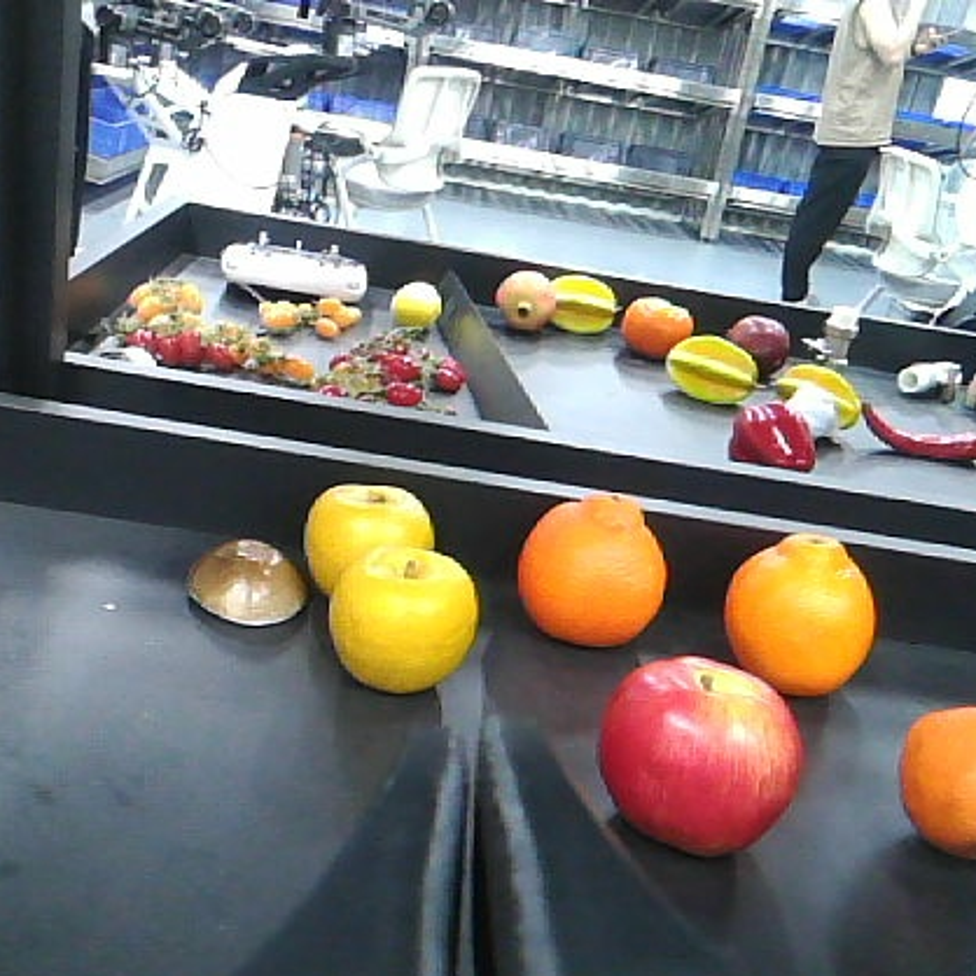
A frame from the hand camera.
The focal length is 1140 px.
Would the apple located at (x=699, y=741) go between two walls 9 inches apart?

Yes

